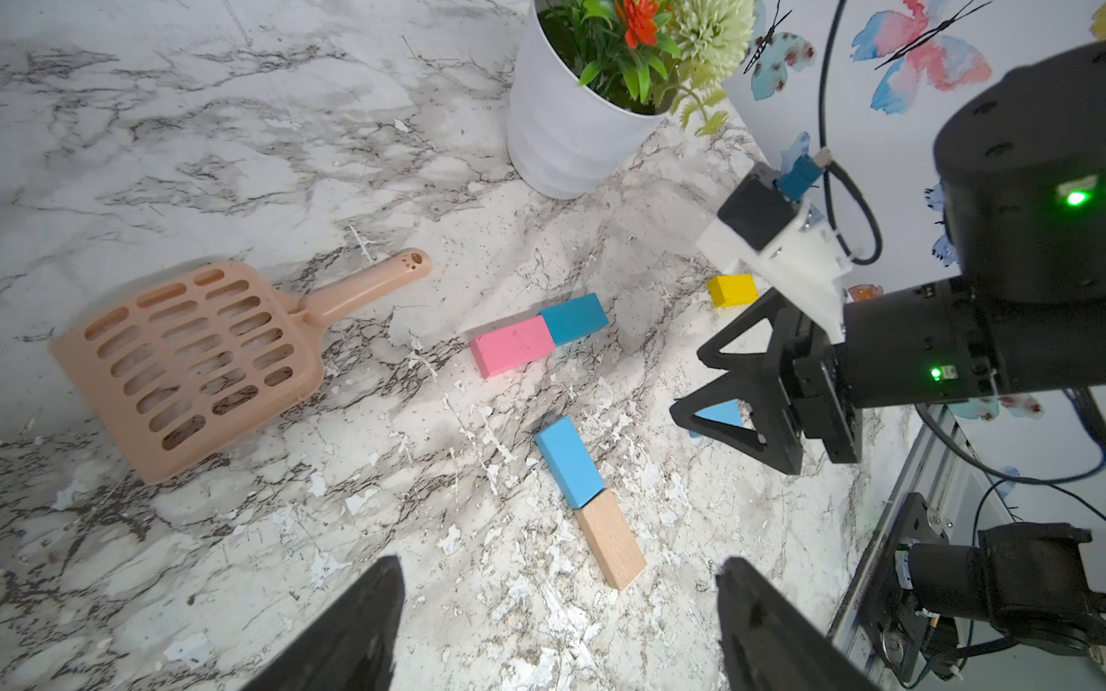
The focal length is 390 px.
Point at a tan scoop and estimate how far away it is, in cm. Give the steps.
Pixel: (201, 358)
Opposite edges: (217, 264), (296, 403)
Apparent size = √((296 - 217)² + (403 - 264)²) = 160 px
Real size ≈ 8.7 cm
Distance from the camera = focal length × real size / apparent size = 390 × 8.7 / 160 = 21.2 cm
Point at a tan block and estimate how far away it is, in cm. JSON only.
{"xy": [601, 516], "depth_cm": 28.3}
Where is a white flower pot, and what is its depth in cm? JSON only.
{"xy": [574, 135], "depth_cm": 29.7}
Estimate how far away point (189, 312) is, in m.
0.208
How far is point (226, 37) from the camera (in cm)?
28.6
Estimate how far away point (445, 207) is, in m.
0.323
